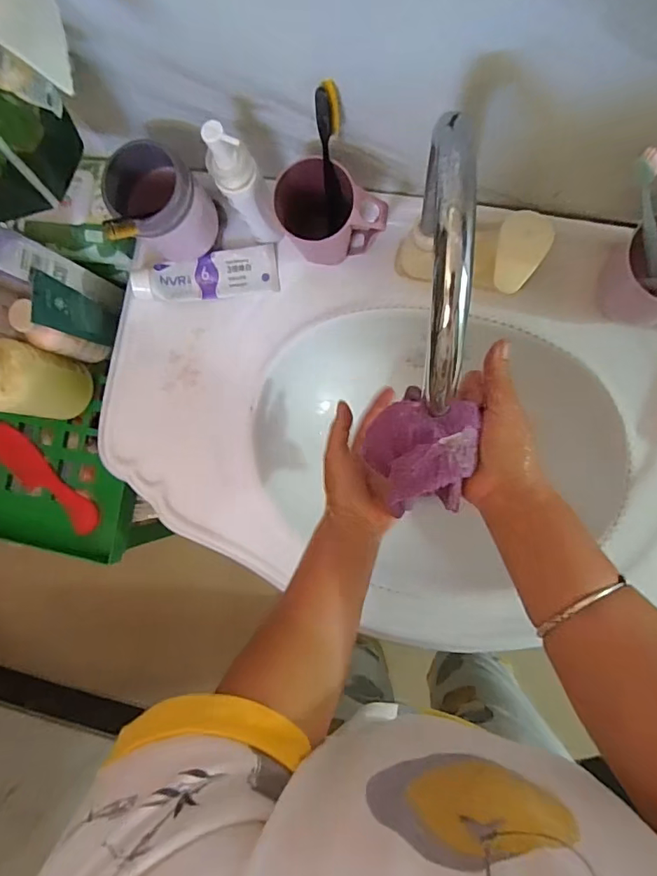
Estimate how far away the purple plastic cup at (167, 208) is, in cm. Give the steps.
Opposite edges: (155, 142), (155, 263)
Real size ≈ 12.6 cm
Apparent size = 263 − 142 = 121 px
Focal length ≈ 490 px
Depth = focal length × real size ÷ apparent size = 490 × 12.6 ÷ 121 = 51.0 cm
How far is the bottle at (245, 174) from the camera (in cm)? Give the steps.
Opposite edges: (206, 121), (276, 243)
Real size ≈ 13.8 cm
Apparent size = √((276 − 206)² + (243 − 121)²) = 141 px
Depth = focal length × real size ÷ apparent size = 490 × 13.8 ÷ 141 = 48.0 cm
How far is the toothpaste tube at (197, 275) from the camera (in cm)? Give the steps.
Opposite edges: (128, 285), (277, 267)
Real size ≈ 17.5 cm
Apparent size = √((277 − 128)² + (285 − 267)²) = 150 px
Depth = focal length × real size ÷ apparent size = 490 × 17.5 ÷ 150 = 57.2 cm
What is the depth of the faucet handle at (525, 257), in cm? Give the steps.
Opposite edges: (532, 212), (508, 294)
Real size ≈ 8.0 cm
Apparent size = √((532 − 508)² + (294 − 212)²) = 85 px
Depth = focal length × real size ÷ apparent size = 490 × 8.0 ÷ 85 = 46.1 cm
